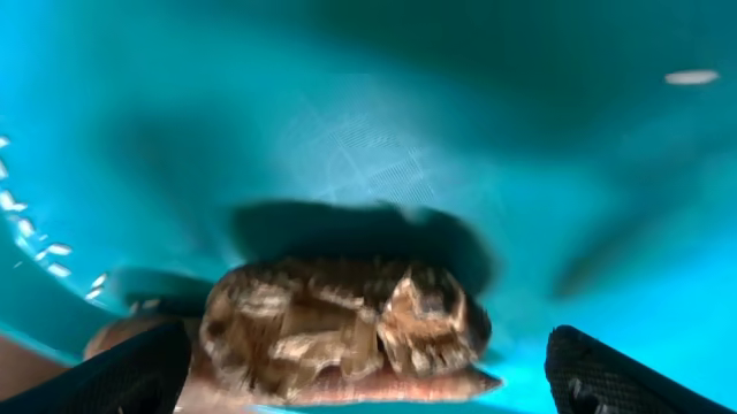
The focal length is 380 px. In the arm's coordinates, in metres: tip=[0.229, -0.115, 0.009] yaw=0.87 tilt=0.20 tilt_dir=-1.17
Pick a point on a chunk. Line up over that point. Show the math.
Chunk: pixel (346, 328)
Where the gripper would land: (365, 340)
Error right in the image ≈ -0.005 m
Error up in the image ≈ 0.006 m
Image right, in the arm's axes = (cos(yaw), sin(yaw)) = (cos(0.87), sin(0.87)) = (0.645, 0.764)
Image up, in the arm's axes = (-sin(yaw), cos(yaw)) = (-0.764, 0.645)
Move = error right × image right + error up × image up = -0.005 × (0.645, 0.764) + 0.006 × (-0.764, 0.645) = (-0.008, 0.000) m
Target = tip + move = (0.229, -0.115) + (-0.008, 0.000) = (0.221, -0.115) m
Distance to move = √((-0.008)² + 0.000²) = 0.008 m
Lined up to begin with (within 0.02 m)? 0.008 < 0.02, so yes
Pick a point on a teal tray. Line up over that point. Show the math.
Teal tray: pixel (461, 138)
Where the gripper would land: (365, 340)
Error right in the image ≈ 0.018 m
Error up in the image ≈ 0.050 m
Image right, in the arm's axes = (cos(yaw), sin(yaw)) = (cos(0.87), sin(0.87)) = (0.645, 0.764)
Image up, in the arm's axes = (-sin(yaw), cos(yaw)) = (-0.764, 0.645)
Move = error right × image right + error up × image up = 0.018 × (0.645, 0.764) + 0.050 × (-0.764, 0.645) = (-0.027, 0.046) m
Target = tip + move = (0.229, -0.115) + (-0.027, 0.046) = (0.202, -0.069) m
Distance to move = √((-0.027)² + 0.046²) = 0.053 m
Lined up to begin with (within 0.02 m)? 0.053 ≥ 0.02, so no
